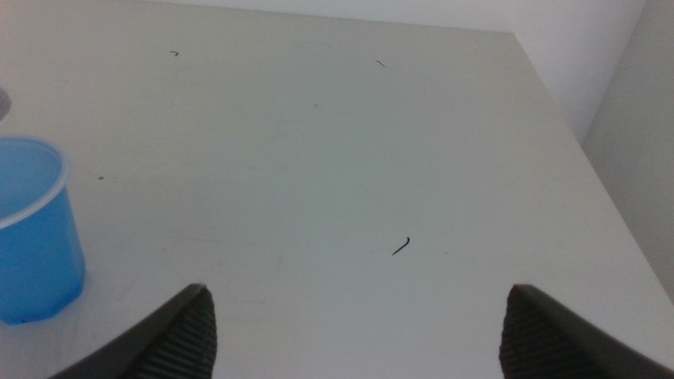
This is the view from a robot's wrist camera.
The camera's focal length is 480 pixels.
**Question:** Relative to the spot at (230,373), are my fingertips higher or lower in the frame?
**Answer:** The fingertips are higher in the frame.

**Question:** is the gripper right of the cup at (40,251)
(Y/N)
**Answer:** Y

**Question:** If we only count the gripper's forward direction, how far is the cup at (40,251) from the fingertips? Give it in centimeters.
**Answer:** About 9.9 cm along the axis.

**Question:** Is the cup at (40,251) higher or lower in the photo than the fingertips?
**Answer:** The cup at (40,251) is higher in the photo.

